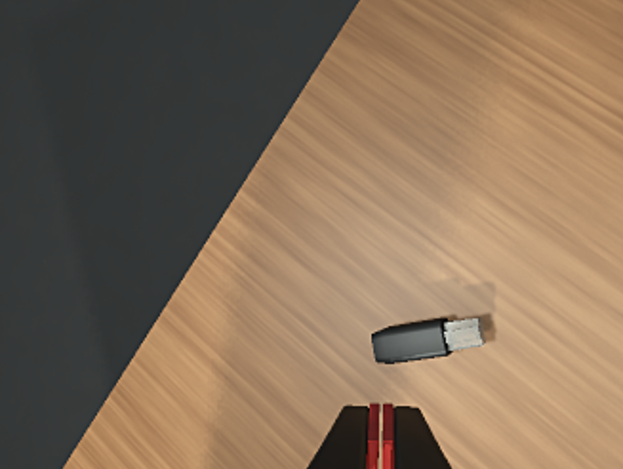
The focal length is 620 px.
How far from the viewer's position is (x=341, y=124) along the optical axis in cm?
28.7

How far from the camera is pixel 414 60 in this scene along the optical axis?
0.271 m

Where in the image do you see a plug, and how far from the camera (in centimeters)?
[425, 340], 25.5 centimeters

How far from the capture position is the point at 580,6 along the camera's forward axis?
0.239 m

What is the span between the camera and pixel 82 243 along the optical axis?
145.7 cm

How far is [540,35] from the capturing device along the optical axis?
247 mm

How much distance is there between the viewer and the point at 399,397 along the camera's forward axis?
275 mm

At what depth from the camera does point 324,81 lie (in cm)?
29.1
